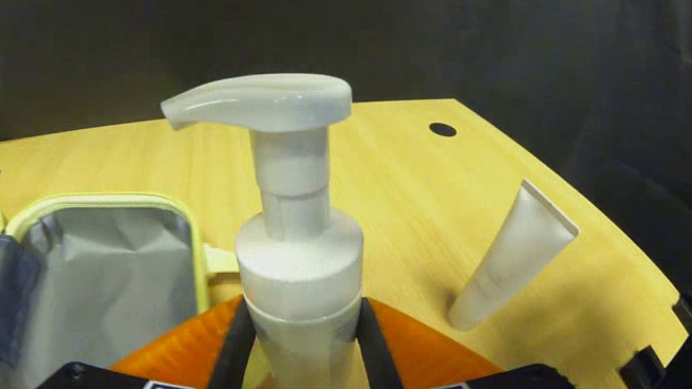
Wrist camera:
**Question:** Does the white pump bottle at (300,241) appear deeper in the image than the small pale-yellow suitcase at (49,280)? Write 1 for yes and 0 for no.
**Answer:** 0

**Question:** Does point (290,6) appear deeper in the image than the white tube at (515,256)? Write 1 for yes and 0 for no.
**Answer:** 1

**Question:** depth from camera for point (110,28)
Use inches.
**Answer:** roughly 15.0in

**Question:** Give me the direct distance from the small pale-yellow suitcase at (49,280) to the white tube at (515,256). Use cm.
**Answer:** roughly 45.6cm

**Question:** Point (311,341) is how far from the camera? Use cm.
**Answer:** roughly 12.0cm

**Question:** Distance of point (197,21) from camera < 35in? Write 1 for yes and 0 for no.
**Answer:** 1

